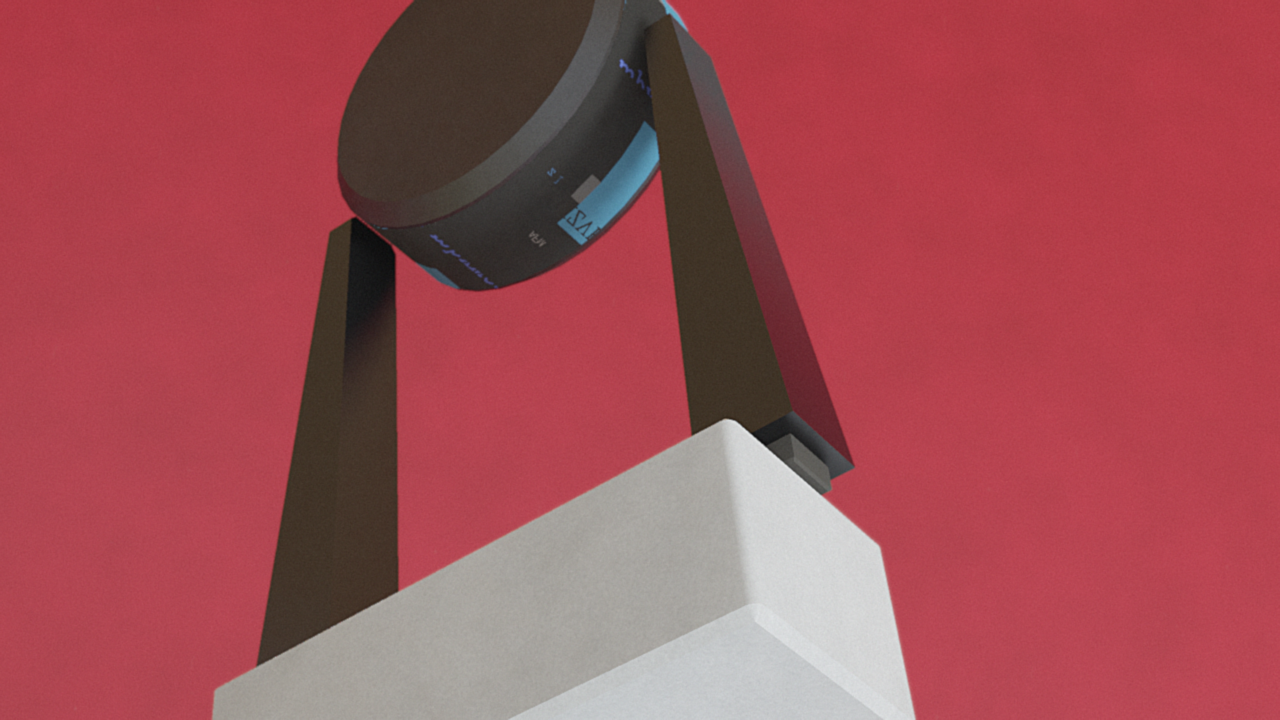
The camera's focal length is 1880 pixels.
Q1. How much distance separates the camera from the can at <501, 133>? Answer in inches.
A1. Approx. 15.7 inches.

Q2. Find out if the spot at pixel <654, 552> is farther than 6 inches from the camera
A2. Yes.

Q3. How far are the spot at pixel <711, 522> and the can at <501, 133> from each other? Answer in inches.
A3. Approx. 5.4 inches.

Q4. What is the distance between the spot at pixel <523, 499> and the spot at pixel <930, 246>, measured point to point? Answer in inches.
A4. Approx. 13.3 inches.

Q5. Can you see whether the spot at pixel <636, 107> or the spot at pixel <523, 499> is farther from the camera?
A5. The spot at pixel <523, 499>.

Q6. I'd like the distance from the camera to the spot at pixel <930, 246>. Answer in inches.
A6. Approx. 50.2 inches.

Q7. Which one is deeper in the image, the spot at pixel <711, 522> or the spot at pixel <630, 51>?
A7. The spot at pixel <630, 51>.

